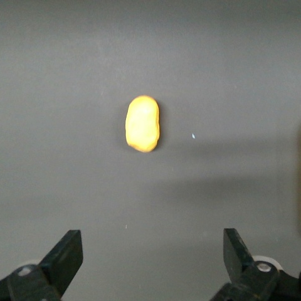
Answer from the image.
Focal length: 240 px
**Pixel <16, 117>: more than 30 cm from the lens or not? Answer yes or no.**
yes

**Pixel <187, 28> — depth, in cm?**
40.7 cm

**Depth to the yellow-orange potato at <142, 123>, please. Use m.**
0.404 m

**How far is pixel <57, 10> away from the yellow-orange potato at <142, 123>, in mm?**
238 mm

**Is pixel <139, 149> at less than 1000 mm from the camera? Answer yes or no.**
yes

